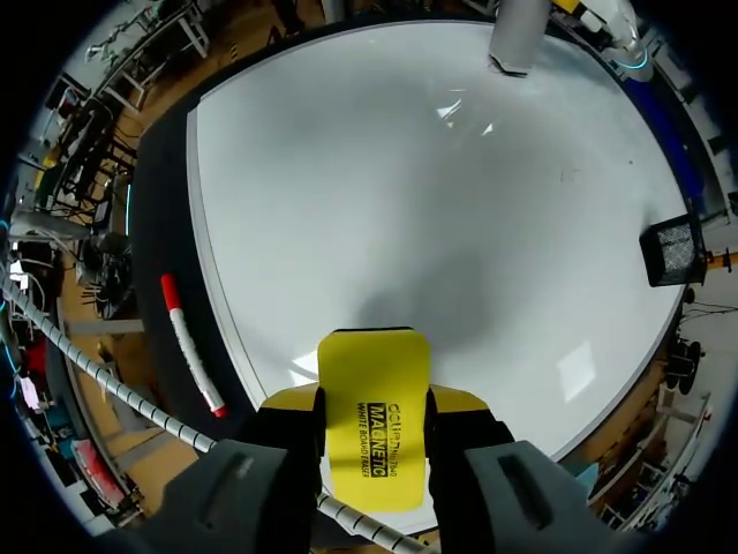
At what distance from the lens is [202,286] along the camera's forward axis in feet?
0.581

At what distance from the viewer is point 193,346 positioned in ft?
0.557

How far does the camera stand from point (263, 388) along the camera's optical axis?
0.165 m

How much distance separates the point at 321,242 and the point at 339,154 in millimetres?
78

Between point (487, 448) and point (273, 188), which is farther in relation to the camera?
point (273, 188)

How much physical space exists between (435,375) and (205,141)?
324 mm

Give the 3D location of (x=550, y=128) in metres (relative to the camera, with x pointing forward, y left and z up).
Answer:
(0.178, -0.197, 0.173)

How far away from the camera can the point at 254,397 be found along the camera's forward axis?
0.541 ft

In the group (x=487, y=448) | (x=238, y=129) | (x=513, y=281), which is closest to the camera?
(x=487, y=448)

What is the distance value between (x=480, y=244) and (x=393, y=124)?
0.127 metres

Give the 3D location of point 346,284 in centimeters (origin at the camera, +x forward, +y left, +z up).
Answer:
(17.0, 2.0, -0.1)

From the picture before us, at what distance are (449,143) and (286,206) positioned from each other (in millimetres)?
146

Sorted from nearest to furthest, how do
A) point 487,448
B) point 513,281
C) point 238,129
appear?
point 487,448
point 513,281
point 238,129

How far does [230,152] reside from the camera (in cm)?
18.4

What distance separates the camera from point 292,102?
187mm

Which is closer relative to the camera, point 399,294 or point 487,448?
point 487,448

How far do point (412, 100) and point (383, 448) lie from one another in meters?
0.264

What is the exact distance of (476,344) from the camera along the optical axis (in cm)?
16.3

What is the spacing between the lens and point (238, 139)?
186 millimetres

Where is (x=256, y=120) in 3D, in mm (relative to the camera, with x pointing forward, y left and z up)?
(187, 121, 166)

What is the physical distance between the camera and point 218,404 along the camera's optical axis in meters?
0.163

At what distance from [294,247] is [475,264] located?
0.442 feet
